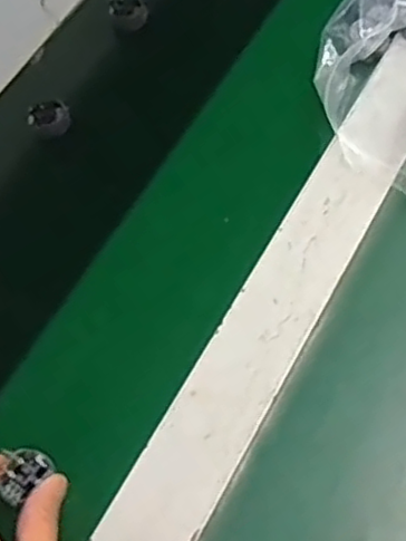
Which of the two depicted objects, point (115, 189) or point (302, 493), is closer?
point (302, 493)

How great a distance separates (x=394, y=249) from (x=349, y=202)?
45mm

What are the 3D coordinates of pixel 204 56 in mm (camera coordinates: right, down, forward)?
(2, -214, 729)

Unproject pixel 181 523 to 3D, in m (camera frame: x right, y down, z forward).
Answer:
(-0.011, 0.128, 0.381)

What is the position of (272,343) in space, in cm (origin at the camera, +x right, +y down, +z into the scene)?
(4.0, 4.1, 41.7)

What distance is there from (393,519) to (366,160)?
0.699 ft

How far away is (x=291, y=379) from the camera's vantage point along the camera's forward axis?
408 mm

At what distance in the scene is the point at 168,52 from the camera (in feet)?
2.363

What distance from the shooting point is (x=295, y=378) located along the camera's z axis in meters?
0.407

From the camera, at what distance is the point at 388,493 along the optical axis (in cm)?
38.1

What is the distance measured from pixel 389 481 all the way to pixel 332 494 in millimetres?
31

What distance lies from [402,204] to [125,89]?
1.222 ft

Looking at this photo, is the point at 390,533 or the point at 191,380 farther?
the point at 191,380

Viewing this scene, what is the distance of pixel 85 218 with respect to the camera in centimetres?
71.2

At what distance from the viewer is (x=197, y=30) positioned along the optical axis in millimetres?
722

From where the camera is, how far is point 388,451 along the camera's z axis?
0.388 metres

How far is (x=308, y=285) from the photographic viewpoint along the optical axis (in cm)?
42.8

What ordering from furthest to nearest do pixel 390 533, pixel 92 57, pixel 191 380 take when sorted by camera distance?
pixel 92 57, pixel 191 380, pixel 390 533

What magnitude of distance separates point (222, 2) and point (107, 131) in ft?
0.557

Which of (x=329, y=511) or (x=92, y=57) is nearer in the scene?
(x=329, y=511)

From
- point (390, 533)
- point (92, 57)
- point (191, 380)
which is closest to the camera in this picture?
point (390, 533)

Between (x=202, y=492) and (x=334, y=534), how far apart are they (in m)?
0.070

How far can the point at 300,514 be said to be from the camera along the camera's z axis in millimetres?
382
